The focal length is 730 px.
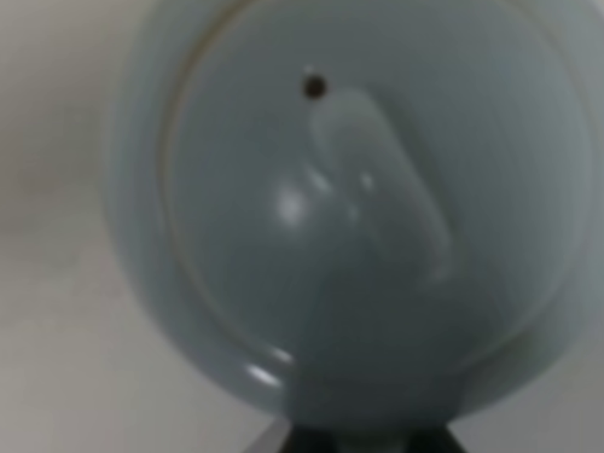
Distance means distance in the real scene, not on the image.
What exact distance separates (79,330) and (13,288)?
0.143ft

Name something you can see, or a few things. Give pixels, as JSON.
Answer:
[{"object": "knobbed lid", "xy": [236, 115]}, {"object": "blue porcelain teapot", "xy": [375, 187]}]

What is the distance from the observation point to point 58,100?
0.709ft

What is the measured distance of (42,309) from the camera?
0.29 metres

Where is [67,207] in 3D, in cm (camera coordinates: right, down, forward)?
(-7.9, -0.6, 25.0)

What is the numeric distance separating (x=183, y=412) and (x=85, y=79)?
23.2 centimetres

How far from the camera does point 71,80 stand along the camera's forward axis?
212 millimetres

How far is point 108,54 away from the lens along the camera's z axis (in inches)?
8.28

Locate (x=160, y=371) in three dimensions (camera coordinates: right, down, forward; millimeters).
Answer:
(-69, 70, 357)

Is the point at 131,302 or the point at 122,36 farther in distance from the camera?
the point at 131,302

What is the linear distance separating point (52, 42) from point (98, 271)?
0.10m

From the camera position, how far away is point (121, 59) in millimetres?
213

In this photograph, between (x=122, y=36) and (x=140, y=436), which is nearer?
(x=122, y=36)

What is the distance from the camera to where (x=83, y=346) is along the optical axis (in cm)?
31.5

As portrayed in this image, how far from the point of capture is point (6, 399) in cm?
32.1

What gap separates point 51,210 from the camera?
0.813 feet

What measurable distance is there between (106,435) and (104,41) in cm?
24.1

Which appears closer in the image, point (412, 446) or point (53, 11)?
point (412, 446)
